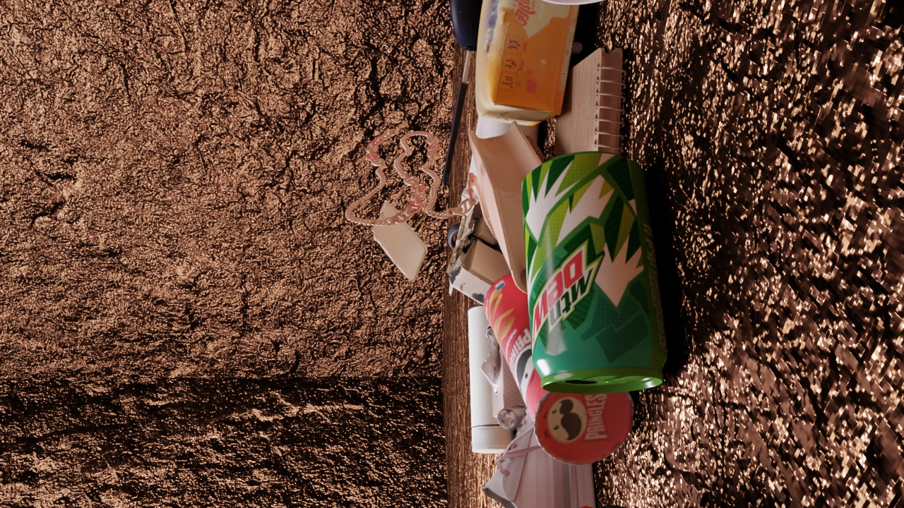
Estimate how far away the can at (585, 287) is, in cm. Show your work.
Edges: (580, 152), (603, 393)
Actual span across the view ≈ 15.8 cm
Span in pixels = √((603 - 580)² + (393 - 152)²) = 242 px
Focal length ≈ 650 px
Depth = focal length · actual span / span in pixels = 650 · 15.8 / 242 = 42.4 cm
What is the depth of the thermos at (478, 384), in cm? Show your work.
Edges: (481, 305), (487, 453)
Actual span across the view ≈ 23.6 cm
Span in pixels = √((487 - 481)² + (453 - 305)²) = 148 px
Depth = focal length · actual span / span in pixels = 650 · 23.6 / 148 = 103.6 cm
